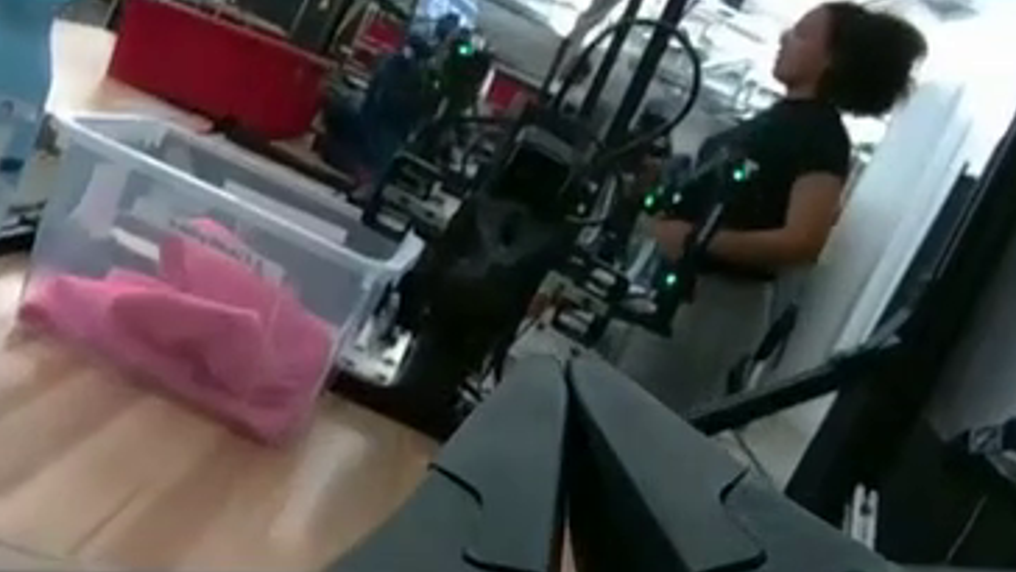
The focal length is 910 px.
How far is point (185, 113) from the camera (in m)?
2.03
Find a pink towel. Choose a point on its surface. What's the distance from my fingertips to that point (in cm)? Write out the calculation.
Where the fingertips would meet: at (572, 402), depth ~ 11.0 cm
Pink towel: at (207, 330), depth ~ 61.5 cm
Forward = object depth - fingertip depth = 61.5 - 11.0 = 50.5 cm
Right of the fingertips ~ -20.1 cm
Down from the fingertips ~ 4.0 cm
Straight-line distance = sqrt(forward**2 + right**2 + down**2) = sqrt(50.5**2 + (-20.1)**2 + 4.0**2) = 54.5 cm
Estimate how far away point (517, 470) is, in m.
0.07
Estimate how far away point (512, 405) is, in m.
0.09
